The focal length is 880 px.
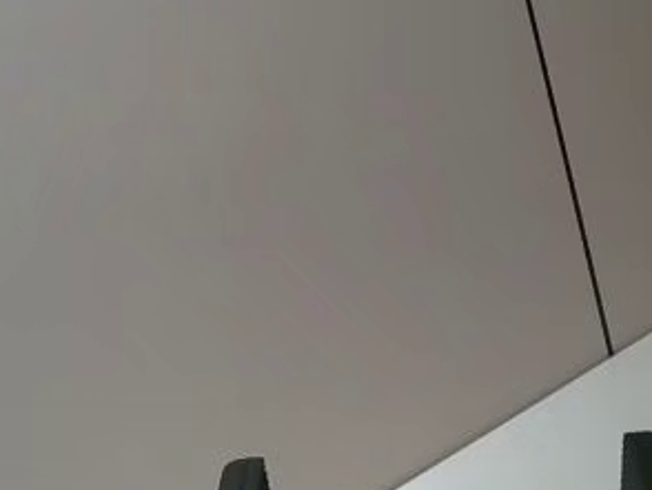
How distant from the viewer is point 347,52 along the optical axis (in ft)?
1.644

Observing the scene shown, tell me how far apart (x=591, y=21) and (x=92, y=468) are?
40.9cm

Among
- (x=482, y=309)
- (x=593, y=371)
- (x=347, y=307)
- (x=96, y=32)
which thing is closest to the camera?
(x=96, y=32)

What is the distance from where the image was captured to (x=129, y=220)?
47.8 cm

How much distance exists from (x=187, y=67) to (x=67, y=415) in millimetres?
197

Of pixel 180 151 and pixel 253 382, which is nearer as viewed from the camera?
pixel 180 151

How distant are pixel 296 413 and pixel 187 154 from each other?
0.171 m

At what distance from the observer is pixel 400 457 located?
57.4 centimetres

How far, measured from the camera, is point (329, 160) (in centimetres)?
51.2

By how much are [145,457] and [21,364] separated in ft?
0.290

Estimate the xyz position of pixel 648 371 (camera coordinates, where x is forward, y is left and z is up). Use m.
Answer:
(0.591, -0.222, -0.087)

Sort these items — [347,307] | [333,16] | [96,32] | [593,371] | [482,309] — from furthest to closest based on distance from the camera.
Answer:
1. [593,371]
2. [482,309]
3. [347,307]
4. [333,16]
5. [96,32]

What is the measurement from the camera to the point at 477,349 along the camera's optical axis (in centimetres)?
58.0

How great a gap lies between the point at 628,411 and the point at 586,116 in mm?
197

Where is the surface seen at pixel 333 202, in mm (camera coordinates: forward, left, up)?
(519, -5, 25)

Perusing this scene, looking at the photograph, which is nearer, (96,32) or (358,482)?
(96,32)

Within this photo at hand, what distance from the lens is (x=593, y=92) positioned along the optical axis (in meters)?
0.570

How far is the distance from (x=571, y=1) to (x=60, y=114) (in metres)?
0.321

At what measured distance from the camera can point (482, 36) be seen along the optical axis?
20.90 inches

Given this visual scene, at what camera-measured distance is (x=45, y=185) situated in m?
0.458

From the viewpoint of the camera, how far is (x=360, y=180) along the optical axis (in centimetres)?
52.2

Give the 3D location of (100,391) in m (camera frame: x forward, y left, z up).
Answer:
(0.492, 0.121, -0.078)

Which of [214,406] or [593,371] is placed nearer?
[214,406]
